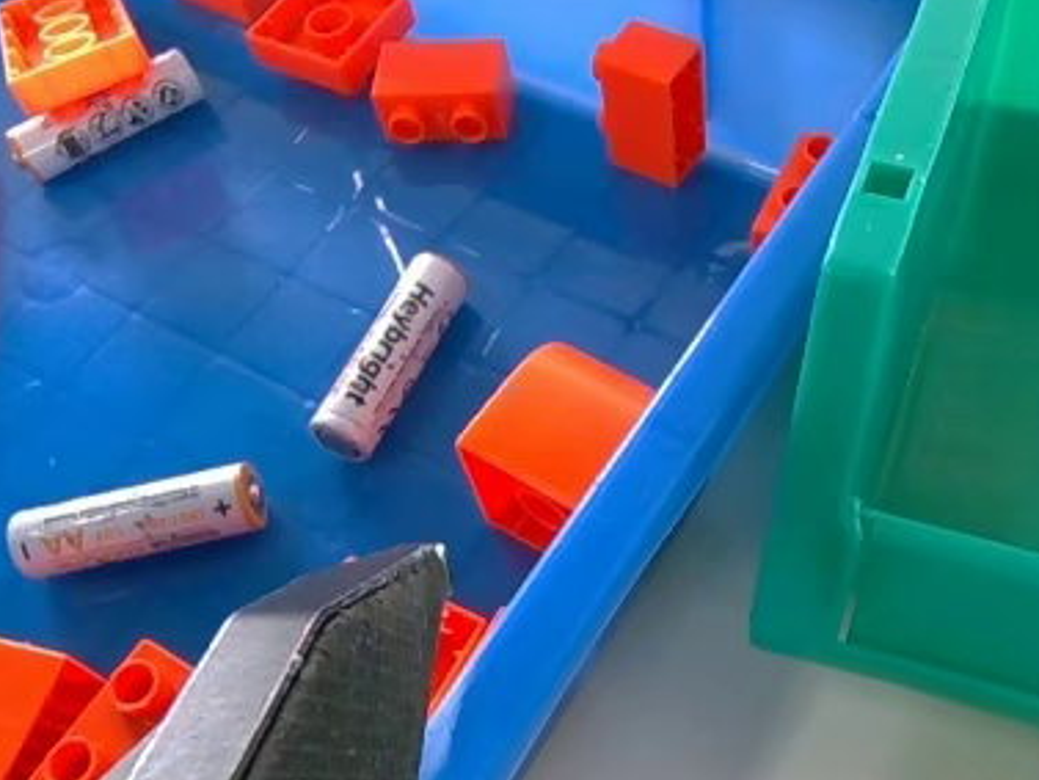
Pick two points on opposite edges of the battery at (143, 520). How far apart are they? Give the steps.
Physical span ≈ 5.2 cm
Edges: (9, 550), (262, 494)
Span in pixels = √((262 − 9)² + (550 − 494)²) = 259 px
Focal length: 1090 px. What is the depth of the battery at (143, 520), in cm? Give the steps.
Depth = focal length × physical span ÷ span in pixels = 1090 × 5.2 ÷ 259 = 21.9 cm
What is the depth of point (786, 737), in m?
0.207
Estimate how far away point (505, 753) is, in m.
0.168
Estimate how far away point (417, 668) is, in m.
0.095
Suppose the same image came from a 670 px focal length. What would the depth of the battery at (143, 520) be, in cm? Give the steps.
Depth = focal length × physical span ÷ span in pixels = 670 × 5.2 ÷ 259 = 13.5 cm
